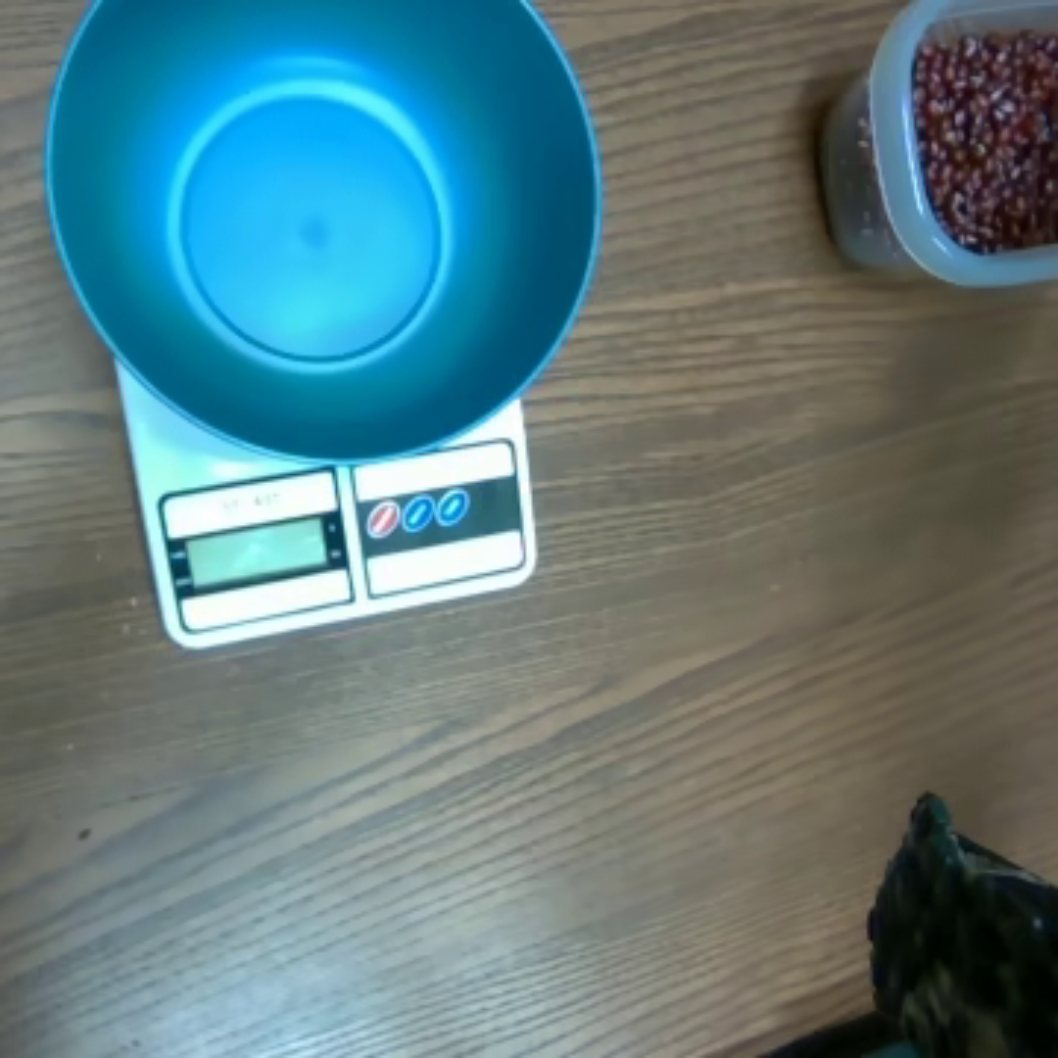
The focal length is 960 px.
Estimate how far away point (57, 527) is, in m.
0.367
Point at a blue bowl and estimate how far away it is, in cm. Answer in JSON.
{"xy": [324, 160], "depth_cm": 34.6}
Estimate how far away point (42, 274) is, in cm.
35.9
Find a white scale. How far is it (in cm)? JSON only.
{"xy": [298, 545], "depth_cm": 37.3}
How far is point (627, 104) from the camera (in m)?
0.412
